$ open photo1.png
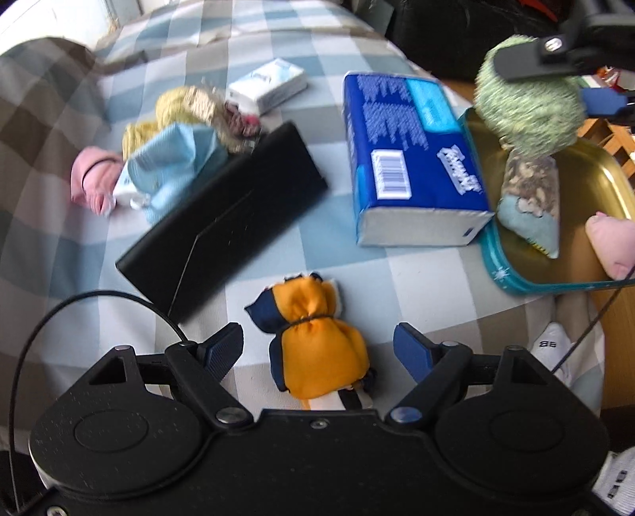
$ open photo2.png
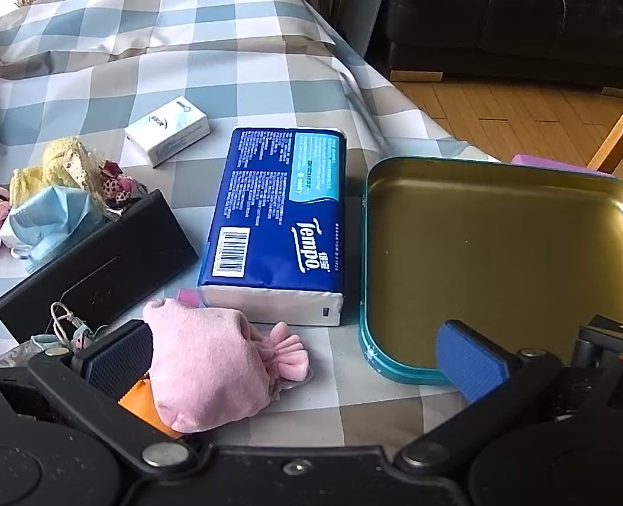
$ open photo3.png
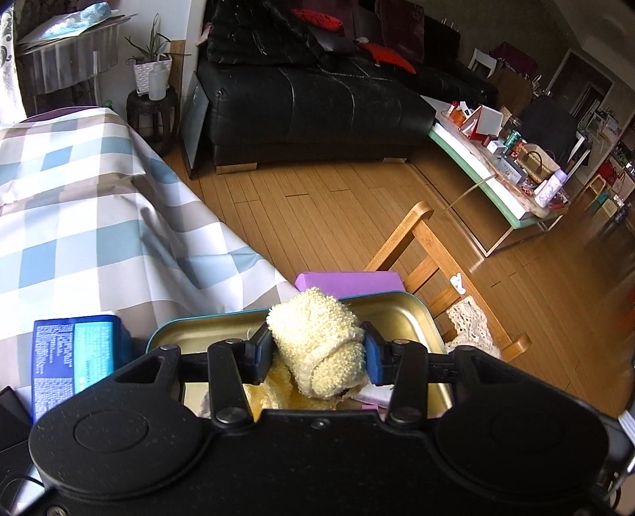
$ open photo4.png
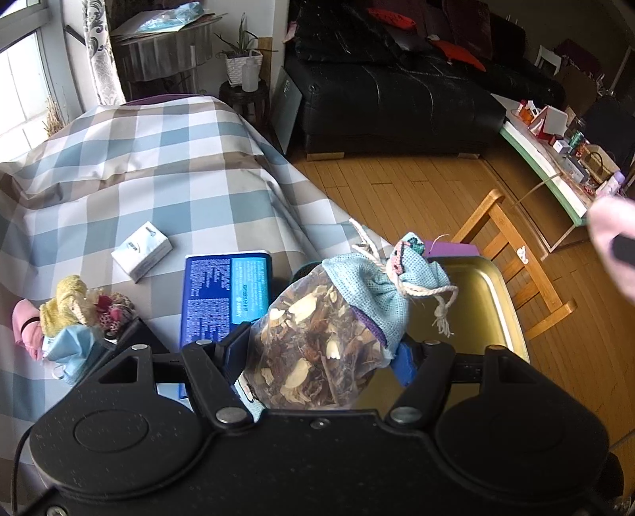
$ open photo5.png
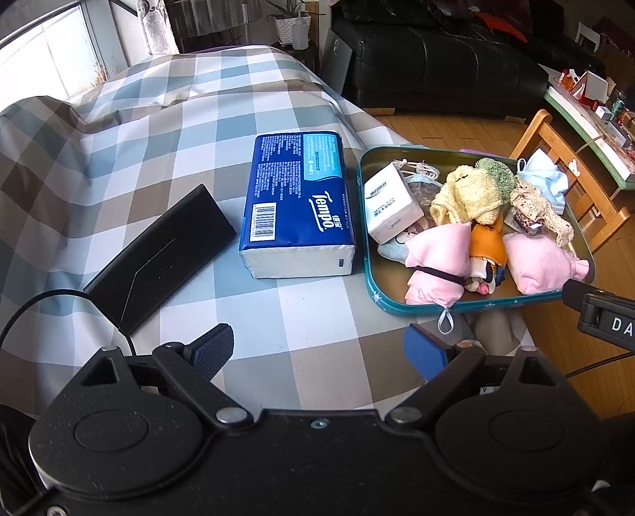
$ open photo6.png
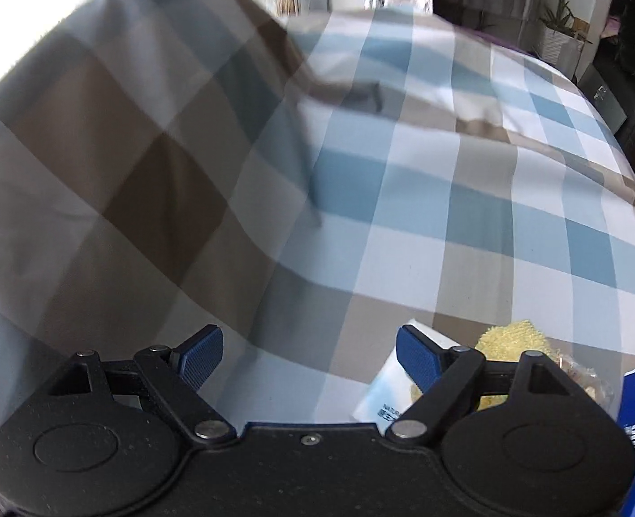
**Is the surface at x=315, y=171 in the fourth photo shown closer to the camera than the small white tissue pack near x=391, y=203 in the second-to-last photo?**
no

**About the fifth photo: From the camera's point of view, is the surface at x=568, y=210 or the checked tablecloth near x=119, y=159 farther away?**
the checked tablecloth near x=119, y=159

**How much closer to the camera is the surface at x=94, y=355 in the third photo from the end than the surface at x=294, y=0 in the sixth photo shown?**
62.4 cm

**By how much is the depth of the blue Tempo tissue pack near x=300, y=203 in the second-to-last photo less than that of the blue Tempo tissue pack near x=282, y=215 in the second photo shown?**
5.8 cm

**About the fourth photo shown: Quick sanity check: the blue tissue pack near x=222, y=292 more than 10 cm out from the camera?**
yes

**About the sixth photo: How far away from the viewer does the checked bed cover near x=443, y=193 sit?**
28.1 cm

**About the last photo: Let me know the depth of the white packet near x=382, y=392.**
18.3 cm

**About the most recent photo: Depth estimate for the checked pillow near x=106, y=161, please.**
13.3 cm

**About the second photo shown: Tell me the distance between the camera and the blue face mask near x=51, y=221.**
29.8 cm

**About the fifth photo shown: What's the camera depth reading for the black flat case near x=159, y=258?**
25.8 cm

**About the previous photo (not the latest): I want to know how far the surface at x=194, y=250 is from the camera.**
28.1 cm

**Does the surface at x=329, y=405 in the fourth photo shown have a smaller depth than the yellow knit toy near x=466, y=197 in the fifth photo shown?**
yes

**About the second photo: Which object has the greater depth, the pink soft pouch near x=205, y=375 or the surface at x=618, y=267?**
the surface at x=618, y=267

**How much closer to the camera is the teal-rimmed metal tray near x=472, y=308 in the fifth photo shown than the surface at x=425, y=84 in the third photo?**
153.6 cm

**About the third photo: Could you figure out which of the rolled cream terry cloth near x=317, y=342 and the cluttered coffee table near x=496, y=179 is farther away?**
the cluttered coffee table

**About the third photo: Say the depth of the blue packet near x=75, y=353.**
16.9 cm

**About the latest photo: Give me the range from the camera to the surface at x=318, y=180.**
29.1 cm

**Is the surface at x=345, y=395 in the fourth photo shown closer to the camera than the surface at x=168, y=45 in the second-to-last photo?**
yes

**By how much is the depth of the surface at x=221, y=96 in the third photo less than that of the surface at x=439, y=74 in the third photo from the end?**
39.8 cm

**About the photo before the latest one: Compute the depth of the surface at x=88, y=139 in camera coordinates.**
39.6 cm

